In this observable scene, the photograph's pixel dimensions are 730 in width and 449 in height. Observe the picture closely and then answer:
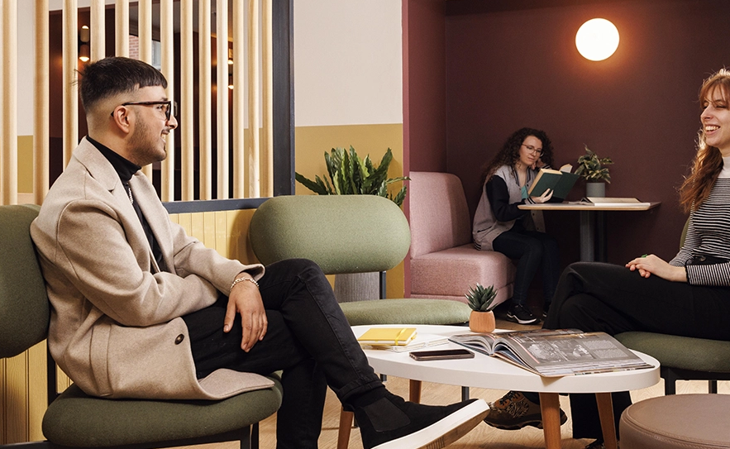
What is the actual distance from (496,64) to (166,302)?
4.80m

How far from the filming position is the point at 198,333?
2024 millimetres

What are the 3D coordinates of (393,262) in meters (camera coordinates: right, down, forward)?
(0.12, 0.17, 3.62)

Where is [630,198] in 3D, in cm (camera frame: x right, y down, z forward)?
(187, -18, 582)

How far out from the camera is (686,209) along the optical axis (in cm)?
300

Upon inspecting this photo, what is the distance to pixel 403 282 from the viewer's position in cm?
523

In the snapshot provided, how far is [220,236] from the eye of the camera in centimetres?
354

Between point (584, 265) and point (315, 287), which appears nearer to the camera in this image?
point (315, 287)

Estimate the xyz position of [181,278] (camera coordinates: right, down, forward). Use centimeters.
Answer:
(-48, 14, 211)

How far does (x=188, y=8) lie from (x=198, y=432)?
2.05 meters

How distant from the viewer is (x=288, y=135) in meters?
4.19

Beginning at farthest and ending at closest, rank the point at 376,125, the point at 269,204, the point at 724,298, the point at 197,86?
the point at 197,86 → the point at 376,125 → the point at 269,204 → the point at 724,298

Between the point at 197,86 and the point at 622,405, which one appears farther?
the point at 197,86

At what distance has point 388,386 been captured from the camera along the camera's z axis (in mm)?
3901

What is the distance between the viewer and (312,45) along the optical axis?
5.37m

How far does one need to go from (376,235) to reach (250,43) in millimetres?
1224

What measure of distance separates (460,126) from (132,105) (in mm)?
4528

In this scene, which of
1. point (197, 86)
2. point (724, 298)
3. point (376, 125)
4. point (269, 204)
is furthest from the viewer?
point (197, 86)

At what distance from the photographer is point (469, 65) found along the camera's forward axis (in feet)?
20.9

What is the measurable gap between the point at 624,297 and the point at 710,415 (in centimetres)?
96

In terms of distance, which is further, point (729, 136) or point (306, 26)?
point (306, 26)

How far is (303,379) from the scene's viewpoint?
2147 mm

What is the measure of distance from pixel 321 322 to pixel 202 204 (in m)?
1.47
